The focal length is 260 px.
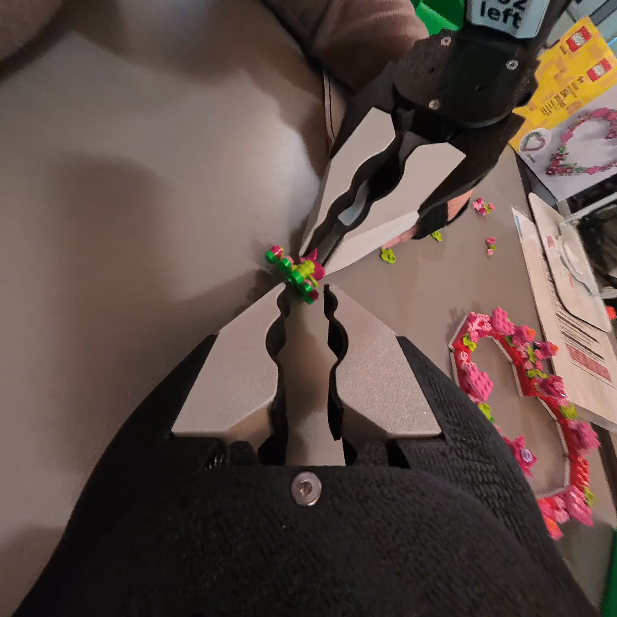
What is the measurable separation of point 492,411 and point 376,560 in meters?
0.239

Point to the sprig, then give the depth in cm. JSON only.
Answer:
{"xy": [293, 275], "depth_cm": 14.8}

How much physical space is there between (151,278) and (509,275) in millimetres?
378

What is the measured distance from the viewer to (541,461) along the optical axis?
0.769 feet

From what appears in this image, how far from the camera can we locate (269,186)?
18.5 cm

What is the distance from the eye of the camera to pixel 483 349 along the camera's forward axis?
244mm

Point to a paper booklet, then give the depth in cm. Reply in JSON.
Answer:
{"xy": [574, 351], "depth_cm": 33.2}

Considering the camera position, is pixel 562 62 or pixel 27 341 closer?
pixel 27 341

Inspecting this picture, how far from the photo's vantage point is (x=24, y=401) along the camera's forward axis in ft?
0.318

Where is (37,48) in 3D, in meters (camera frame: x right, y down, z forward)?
(-0.146, -0.140, 0.140)

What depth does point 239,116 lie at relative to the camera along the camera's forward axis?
192 mm

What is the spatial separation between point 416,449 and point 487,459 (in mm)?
15

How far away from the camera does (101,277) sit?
121mm

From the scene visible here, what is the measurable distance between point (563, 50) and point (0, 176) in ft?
2.173

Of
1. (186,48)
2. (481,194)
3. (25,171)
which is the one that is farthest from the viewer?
(481,194)

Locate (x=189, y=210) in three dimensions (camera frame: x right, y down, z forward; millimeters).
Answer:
(-69, -57, 151)

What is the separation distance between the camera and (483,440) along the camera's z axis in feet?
0.203

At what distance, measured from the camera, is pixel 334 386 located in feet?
0.249

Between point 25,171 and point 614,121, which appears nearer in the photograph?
point 25,171

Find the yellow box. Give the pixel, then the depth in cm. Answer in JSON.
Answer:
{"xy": [574, 66], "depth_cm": 38.6}
